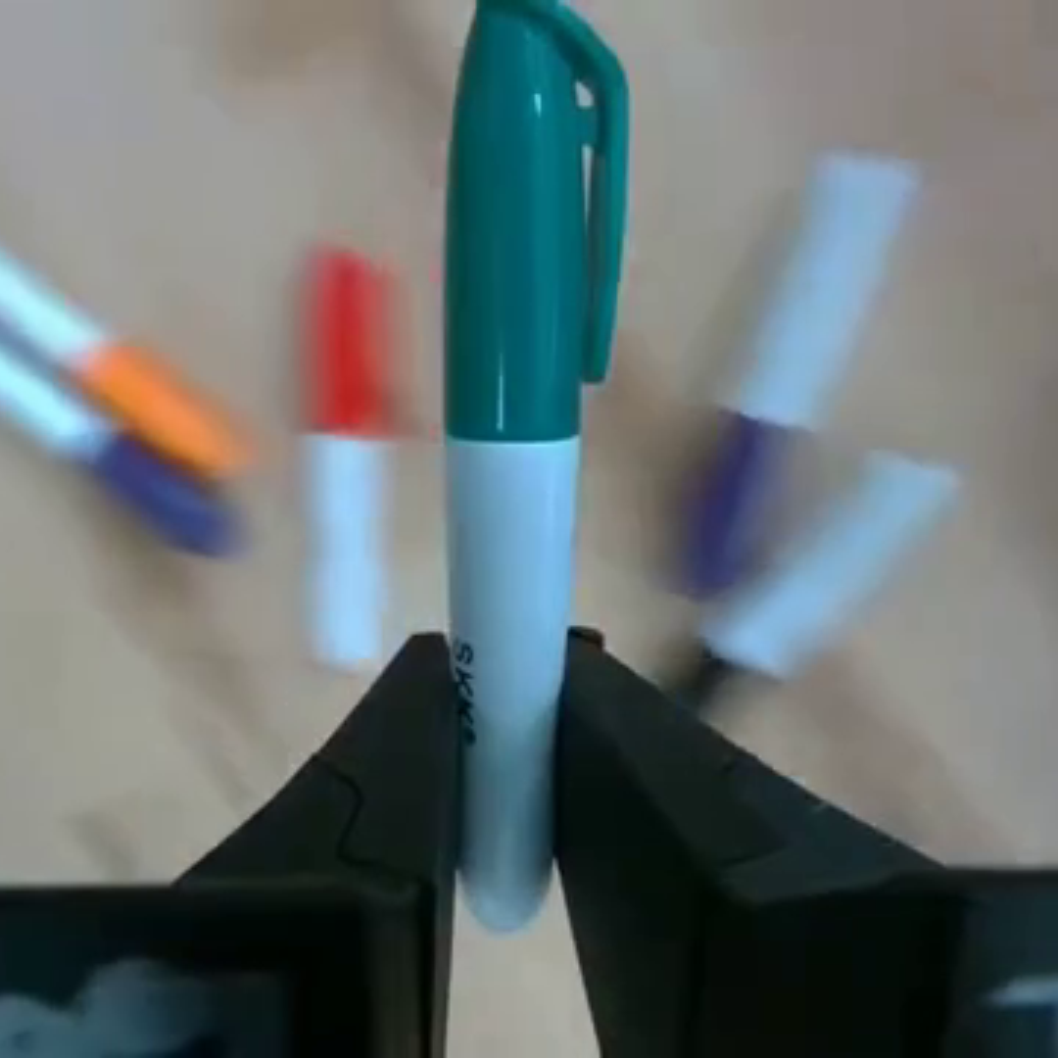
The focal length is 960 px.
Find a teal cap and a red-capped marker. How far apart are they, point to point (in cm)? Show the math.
Teal cap: at (530, 260), depth ≈ 8.1 cm
Red-capped marker: at (348, 283), depth ≈ 20.0 cm
Difference across the image ≈ 3.7 cm
Depth difference = 20.0 - 8.1 = 11.9 cm
Total distance = √(difference across the image² + depth difference²) = √(3.7² + 11.9²) = 12.5 cm
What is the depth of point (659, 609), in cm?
20.2
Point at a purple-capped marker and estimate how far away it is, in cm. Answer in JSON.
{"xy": [177, 504], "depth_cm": 20.7}
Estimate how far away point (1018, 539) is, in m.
0.186
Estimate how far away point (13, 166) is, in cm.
21.3
